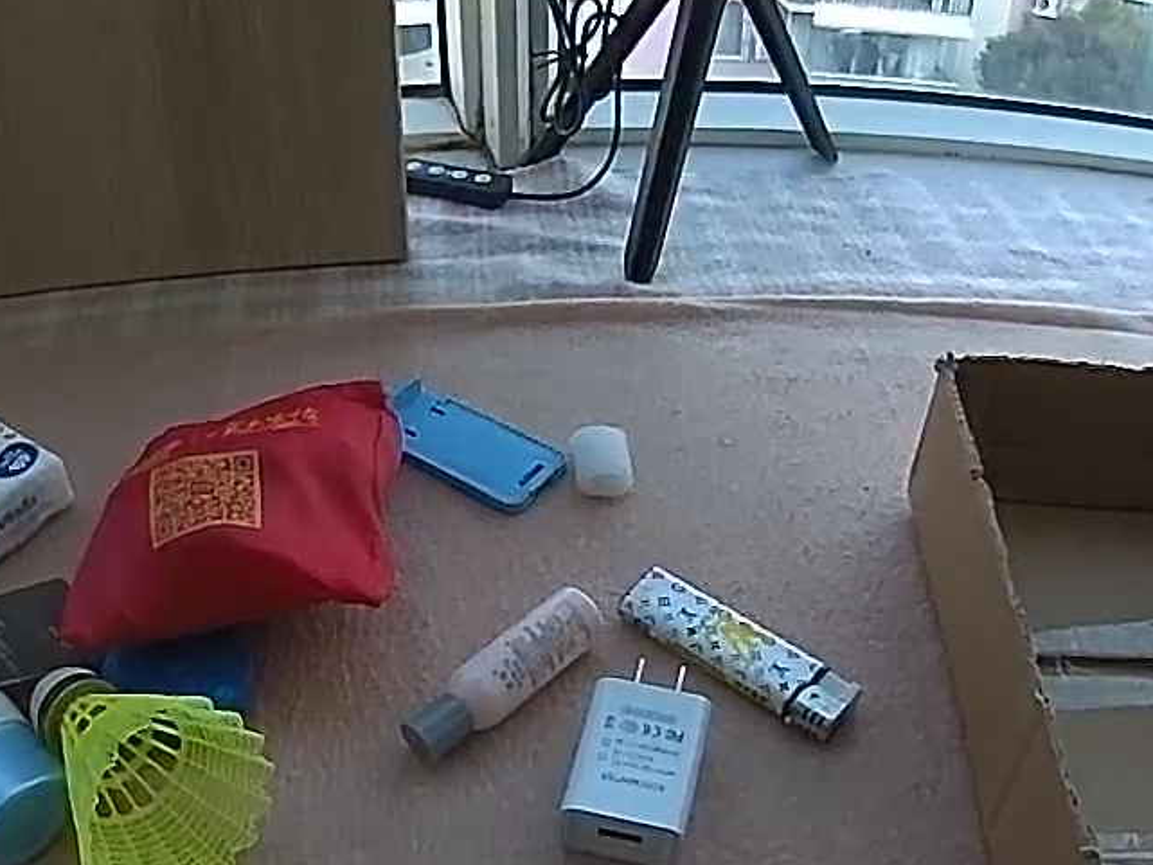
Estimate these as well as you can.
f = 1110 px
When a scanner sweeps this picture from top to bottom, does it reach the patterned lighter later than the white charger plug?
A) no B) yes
A) no
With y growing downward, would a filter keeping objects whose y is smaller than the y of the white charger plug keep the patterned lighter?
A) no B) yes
B) yes
